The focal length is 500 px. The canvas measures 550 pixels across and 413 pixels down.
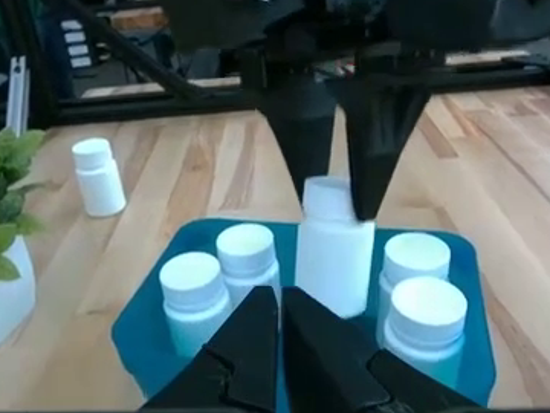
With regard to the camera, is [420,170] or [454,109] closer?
[420,170]

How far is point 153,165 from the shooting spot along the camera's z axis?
1.918 ft

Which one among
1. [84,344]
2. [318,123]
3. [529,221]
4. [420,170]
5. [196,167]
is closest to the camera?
[318,123]

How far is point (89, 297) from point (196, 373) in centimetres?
34.5

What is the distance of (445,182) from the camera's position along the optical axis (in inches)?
19.67

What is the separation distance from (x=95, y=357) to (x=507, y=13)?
0.30 metres

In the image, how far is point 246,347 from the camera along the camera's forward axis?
7.4 centimetres

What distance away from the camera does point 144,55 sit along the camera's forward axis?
68.8 cm

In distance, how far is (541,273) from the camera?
372 mm

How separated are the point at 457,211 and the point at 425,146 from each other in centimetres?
14.2

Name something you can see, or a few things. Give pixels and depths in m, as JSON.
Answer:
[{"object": "basket", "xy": [474, 369], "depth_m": 0.227}]

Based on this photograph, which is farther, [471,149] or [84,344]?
[471,149]

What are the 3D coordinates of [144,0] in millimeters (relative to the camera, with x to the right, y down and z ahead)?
(-455, -712, 1722)

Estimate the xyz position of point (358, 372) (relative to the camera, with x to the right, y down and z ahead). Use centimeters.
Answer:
(1.1, 2.3, 6.8)

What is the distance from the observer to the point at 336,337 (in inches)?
3.12

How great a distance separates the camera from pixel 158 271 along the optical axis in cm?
29.2

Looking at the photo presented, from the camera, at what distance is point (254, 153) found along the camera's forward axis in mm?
594

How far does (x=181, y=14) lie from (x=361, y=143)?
0.10 metres
